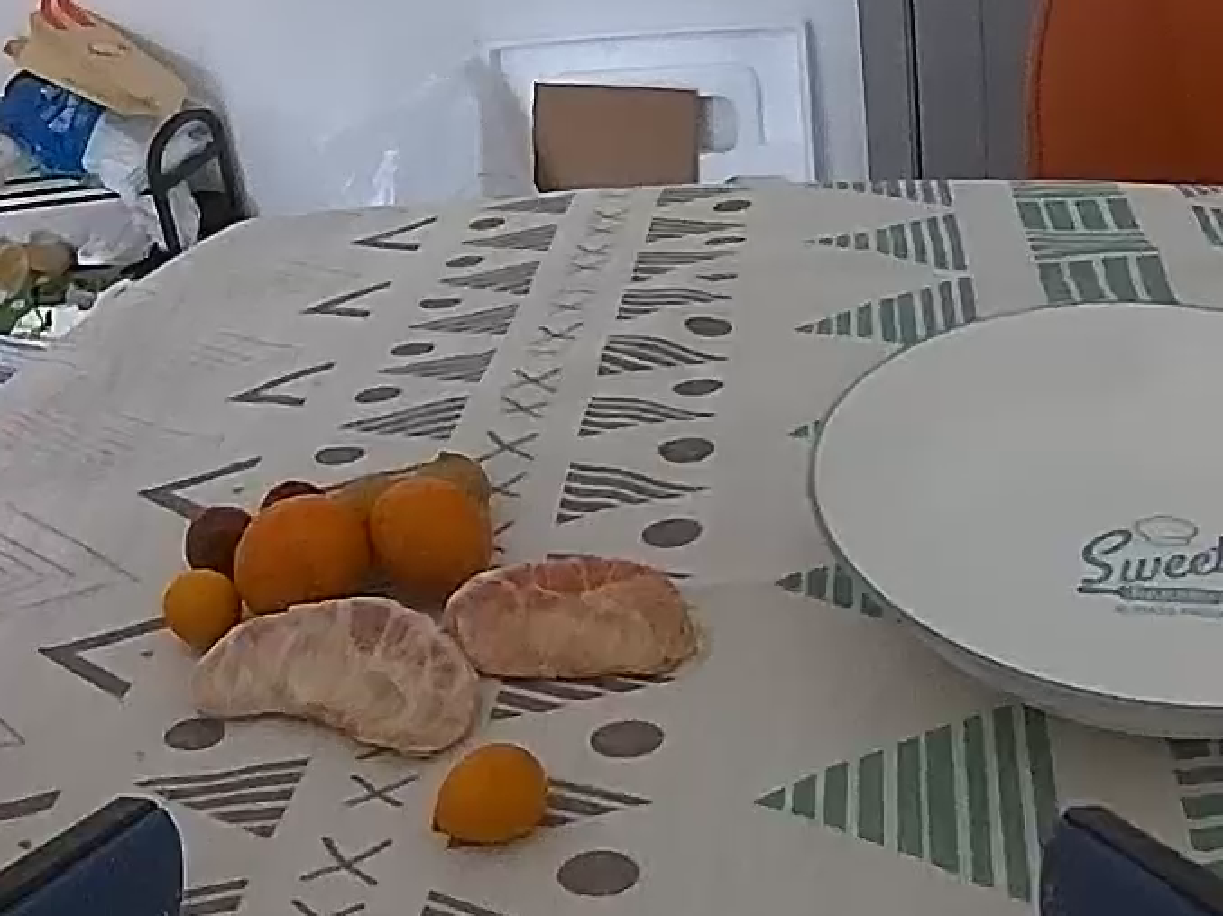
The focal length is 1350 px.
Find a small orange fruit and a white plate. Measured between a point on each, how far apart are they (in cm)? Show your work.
Small orange fruit: pixel (491, 794), depth ≈ 31.6 cm
White plate: pixel (1142, 516), depth ≈ 38.9 cm
Offset across the image ≈ 20.2 cm
Depth offset = 38.9 − 31.6 = 7.3 cm
Distance = √(offset across the image² + depth offset²) = √(20.2² + 7.3²) = 21.5 cm
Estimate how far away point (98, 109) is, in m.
1.894
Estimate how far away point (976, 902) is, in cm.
28.5
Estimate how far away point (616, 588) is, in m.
0.376
